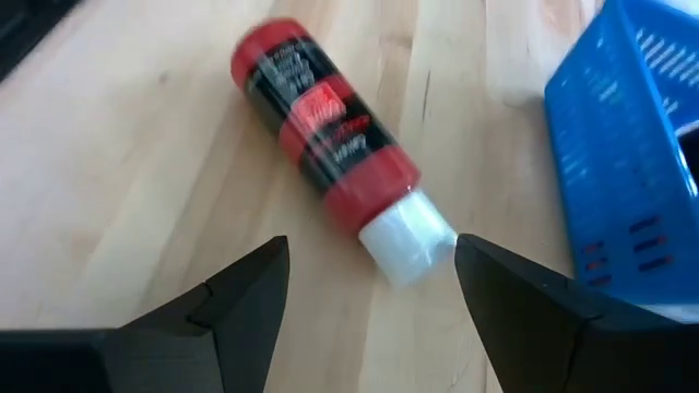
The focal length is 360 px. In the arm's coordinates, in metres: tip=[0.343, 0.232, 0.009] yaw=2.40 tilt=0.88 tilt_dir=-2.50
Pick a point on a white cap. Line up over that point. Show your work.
White cap: at (404, 246)
Spot straight below the gripper: (382, 254)
Gap right in the image ≈ 0.005 m
Gap up in the image ≈ 0.002 m
Image right, in the arm's axes = (cos(yaw), sin(yaw)) = (cos(2.40), sin(2.40)) = (-0.737, 0.675)
Image up, in the arm's axes = (-sin(yaw), cos(yaw)) = (-0.675, -0.737)
Move = gap right × image right + gap up × image up = 0.005 × (-0.737, 0.675) + 0.002 × (-0.675, -0.737) = (-0.005, 0.002) m
Target = tip + move = (0.343, 0.232) + (-0.005, 0.002) = (0.338, 0.234) m
Length of the move = √((-0.005)² + 0.002²) = 0.005 m
Lined up before moving (within 0.02 m)? 0.005 < 0.02, so yes
